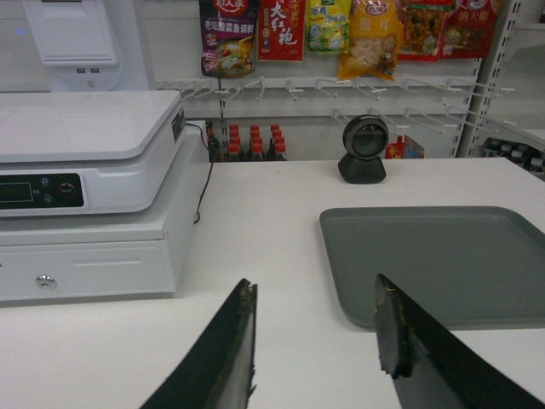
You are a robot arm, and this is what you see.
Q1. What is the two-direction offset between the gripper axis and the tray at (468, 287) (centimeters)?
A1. In the gripper's frame, pointing the fingers straight at the tray at (468, 287) calls for a shift of 23.7 cm right and 24.1 cm down.

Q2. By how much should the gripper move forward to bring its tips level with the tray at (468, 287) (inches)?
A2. 10.1 in ahead.

